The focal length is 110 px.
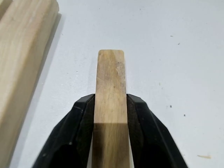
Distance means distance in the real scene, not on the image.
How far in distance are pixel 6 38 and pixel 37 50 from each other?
0.099ft

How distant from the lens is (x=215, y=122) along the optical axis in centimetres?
10.6

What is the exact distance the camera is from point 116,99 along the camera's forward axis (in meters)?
0.09

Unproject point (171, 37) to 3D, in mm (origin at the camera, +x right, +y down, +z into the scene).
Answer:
(83, -73, 146)

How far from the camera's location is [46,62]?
0.12 m

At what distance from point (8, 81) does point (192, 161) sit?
0.17m

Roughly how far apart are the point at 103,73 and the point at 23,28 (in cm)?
9.9

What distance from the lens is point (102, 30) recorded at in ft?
0.47

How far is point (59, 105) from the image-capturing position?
0.349ft

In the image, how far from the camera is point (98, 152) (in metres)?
0.08

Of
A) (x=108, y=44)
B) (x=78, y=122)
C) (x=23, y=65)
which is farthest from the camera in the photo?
(x=108, y=44)

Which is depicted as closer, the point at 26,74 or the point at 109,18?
the point at 26,74

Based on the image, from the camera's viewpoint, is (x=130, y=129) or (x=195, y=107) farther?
(x=195, y=107)

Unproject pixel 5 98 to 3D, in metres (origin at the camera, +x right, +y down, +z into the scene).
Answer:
(-0.082, 0.007, 0.081)

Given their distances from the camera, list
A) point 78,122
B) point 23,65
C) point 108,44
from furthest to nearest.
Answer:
point 108,44
point 23,65
point 78,122

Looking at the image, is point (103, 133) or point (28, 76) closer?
point (103, 133)

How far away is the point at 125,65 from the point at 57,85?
79 mm

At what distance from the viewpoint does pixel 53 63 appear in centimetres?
12.3

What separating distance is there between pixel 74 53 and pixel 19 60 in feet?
0.17

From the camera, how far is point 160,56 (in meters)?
0.13

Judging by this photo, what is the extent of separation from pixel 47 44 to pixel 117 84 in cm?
10.5

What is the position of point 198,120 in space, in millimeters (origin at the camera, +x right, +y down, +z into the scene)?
(87, 30, 107)

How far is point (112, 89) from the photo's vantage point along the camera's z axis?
0.314 feet
